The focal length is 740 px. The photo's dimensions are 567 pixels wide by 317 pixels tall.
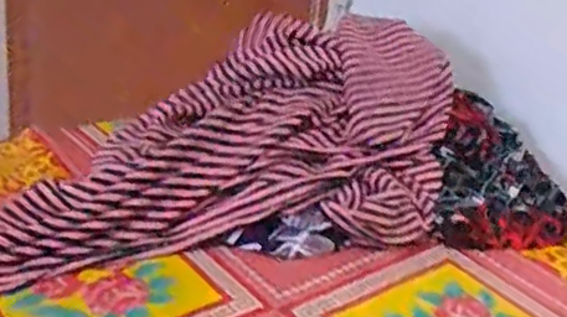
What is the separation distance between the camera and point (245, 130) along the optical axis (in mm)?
500

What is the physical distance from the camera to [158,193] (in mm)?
471

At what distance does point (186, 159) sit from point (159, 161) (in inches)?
0.69

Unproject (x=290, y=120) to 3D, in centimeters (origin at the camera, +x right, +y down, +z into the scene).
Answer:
(0.5, -2.6, 50.9)

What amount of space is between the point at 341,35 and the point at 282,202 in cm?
15.8

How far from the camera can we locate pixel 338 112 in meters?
0.521

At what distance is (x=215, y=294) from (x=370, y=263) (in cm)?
10.3

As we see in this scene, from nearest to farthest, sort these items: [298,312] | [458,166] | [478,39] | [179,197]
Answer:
1. [298,312]
2. [179,197]
3. [458,166]
4. [478,39]

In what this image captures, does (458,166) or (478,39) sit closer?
(458,166)

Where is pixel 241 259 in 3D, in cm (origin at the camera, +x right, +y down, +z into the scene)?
(-2.6, 6.3, 46.7)

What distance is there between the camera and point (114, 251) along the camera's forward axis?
1.501ft

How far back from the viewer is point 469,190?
0.526 meters

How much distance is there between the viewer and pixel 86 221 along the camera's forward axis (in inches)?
17.86

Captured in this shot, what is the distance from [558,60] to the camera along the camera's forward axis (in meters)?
0.818

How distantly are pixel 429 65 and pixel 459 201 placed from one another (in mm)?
121

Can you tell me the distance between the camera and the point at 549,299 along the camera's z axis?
1.529 feet

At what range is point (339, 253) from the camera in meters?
0.478

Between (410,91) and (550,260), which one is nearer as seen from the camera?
(550,260)

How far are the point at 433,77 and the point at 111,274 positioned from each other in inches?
11.32

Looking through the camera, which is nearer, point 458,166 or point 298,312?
point 298,312

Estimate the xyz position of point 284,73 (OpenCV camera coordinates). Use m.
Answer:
(0.001, -0.062, 0.536)

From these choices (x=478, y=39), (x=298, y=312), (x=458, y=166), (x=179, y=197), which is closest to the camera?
(x=298, y=312)
